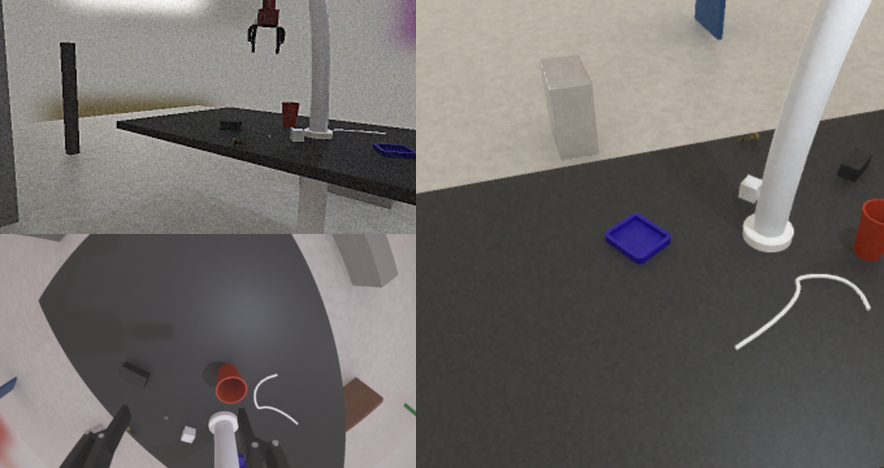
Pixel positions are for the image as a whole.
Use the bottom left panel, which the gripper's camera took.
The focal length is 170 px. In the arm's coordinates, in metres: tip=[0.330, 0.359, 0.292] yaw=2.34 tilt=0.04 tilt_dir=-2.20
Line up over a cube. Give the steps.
Cube: at (188, 434)
Spot straight below the gripper: (199, 337)
Gap right in the picture: about -0.040 m
Gap up in the picture: about -0.290 m
Picture right, in the arm's axes = (cos(yaw), sin(yaw)) = (cos(2.34), sin(2.34)) = (-0.696, 0.718)
Picture up, in the arm's axes = (-sin(yaw), cos(yaw)) = (-0.718, -0.696)
Move = gap right * picture right + gap up * picture up = -0.040 * (-0.696, 0.718) + (-0.290) * (-0.718, -0.696) = (0.236, 0.173) m
Goal = tip + move = (0.330, 0.359) + (0.236, 0.173) = (0.566, 0.532) m
Length of the move = sqrt(0.236^2 + 0.173^2) = 0.293 m
Lined up before the move (within 0.02 m)? 0.293 >= 0.02, so no
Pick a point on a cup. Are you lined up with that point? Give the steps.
Cup: at (230, 386)
Spot straight below the gripper: (199, 337)
Gap right in the picture: about 0.075 m
Gap up in the picture: about -0.115 m
Picture right, in the arm's axes = (cos(yaw), sin(yaw)) = (cos(2.34), sin(2.34)) = (-0.696, 0.718)
Picture up, in the arm's axes = (-sin(yaw), cos(yaw)) = (-0.718, -0.696)
Move = gap right * picture right + gap up * picture up = 0.075 * (-0.696, 0.718) + (-0.115) * (-0.718, -0.696) = (0.030, 0.134) m
Goal = tip + move = (0.330, 0.359) + (0.030, 0.134) = (0.360, 0.493) m
Length of the move = sqrt(0.030^2 + 0.134^2) = 0.137 m
Lined up (within 0.02 m)? 0.137 >= 0.02, so no
